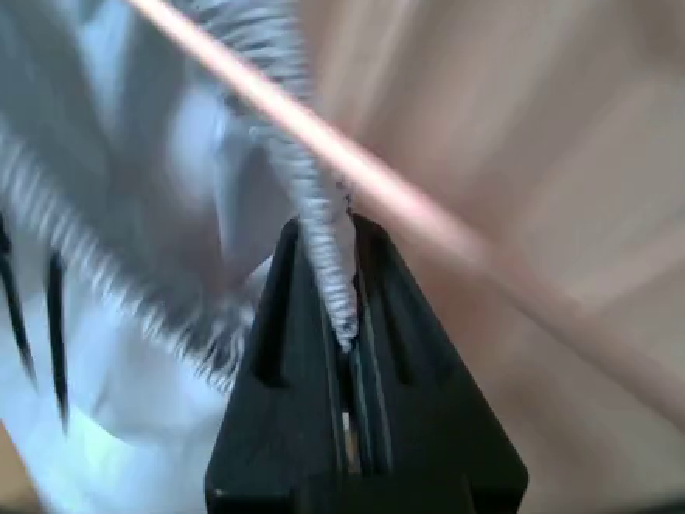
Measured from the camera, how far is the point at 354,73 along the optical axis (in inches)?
27.85

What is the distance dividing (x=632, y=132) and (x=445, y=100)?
0.696 feet

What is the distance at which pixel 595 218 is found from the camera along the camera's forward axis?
25.50 inches

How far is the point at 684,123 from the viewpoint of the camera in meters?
0.528

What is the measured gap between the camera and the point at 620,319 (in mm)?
711

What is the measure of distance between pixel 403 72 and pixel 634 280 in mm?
396

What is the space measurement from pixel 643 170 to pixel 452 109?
22.4 cm

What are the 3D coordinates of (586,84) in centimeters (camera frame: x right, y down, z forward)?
(25.4, -18.1, 54.8)

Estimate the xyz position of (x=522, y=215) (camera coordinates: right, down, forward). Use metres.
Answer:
(0.236, -0.056, 0.691)

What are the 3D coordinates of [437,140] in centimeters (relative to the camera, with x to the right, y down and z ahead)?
(12.6, -15.8, 69.5)

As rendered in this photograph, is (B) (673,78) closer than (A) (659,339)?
Yes

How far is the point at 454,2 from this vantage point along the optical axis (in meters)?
0.567

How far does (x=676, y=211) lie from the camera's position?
59.0 cm

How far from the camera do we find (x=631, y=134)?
0.558 meters

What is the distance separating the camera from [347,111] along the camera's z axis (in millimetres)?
751

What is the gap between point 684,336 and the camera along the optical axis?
677mm

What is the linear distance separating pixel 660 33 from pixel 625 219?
22.0 centimetres

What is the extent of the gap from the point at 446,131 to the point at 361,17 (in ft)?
0.607

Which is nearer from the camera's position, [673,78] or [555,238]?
[673,78]

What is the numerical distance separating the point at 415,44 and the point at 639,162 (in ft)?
0.942
